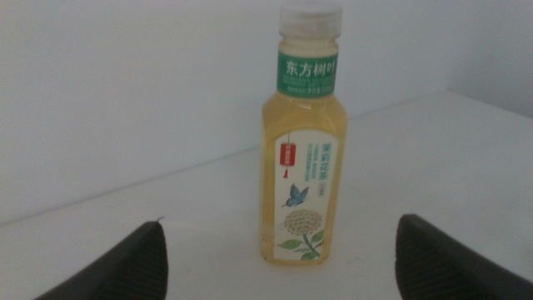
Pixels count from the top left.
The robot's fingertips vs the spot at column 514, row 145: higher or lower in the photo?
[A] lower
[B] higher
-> A
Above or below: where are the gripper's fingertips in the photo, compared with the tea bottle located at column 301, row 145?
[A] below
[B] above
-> A
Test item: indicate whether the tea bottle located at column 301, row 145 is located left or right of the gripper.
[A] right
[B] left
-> A
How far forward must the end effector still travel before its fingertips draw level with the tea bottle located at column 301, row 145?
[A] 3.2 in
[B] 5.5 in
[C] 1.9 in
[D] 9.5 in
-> B
